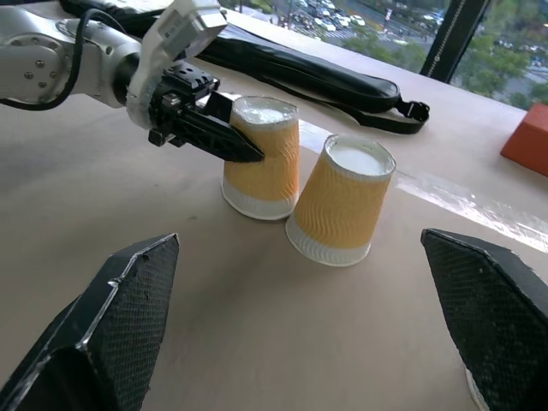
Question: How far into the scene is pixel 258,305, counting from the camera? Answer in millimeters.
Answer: ~235 mm

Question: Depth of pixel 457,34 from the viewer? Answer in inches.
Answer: ~30.0 in

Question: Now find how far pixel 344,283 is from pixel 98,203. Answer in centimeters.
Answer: ~21.4 cm

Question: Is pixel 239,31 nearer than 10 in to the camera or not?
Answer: no

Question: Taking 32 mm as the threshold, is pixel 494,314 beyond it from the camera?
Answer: yes

